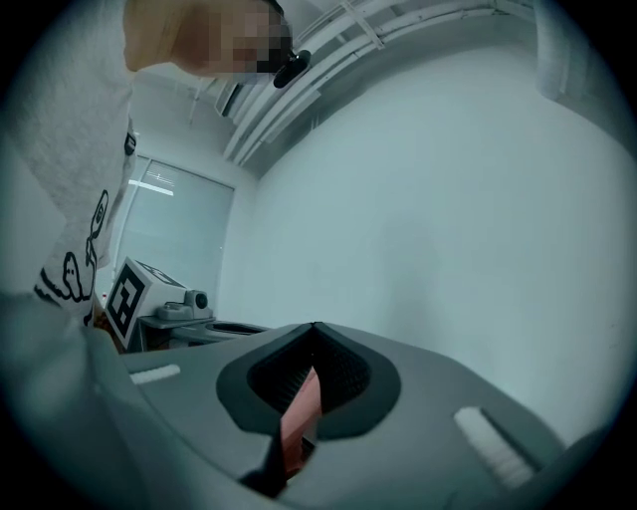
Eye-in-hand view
What's the camera's distance to the spot at pixel <214, 208>?
1.507 m
Taking the spot at pixel <301, 240> as the reference, how far behind it is the spot at pixel <207, 271> in depth?
0.378 m
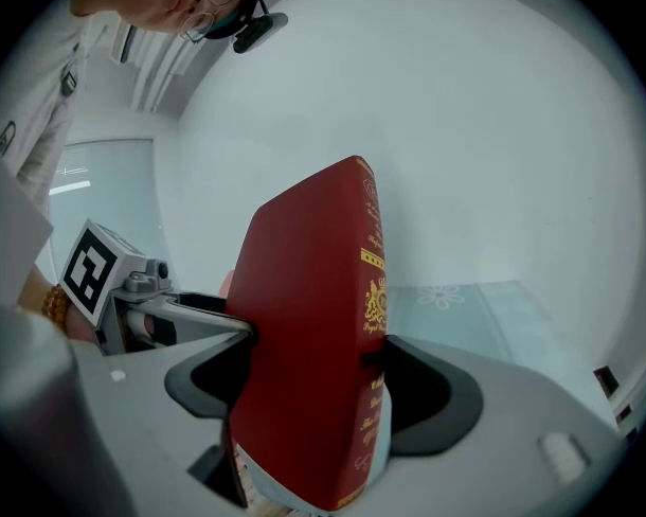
What's the camera's distance to the spot at pixel <362, 135>?
0.469 m
Taking the spot at pixel <441, 210> as the reference, how far behind it is the spot at pixel <204, 219> in depth?
0.679 m
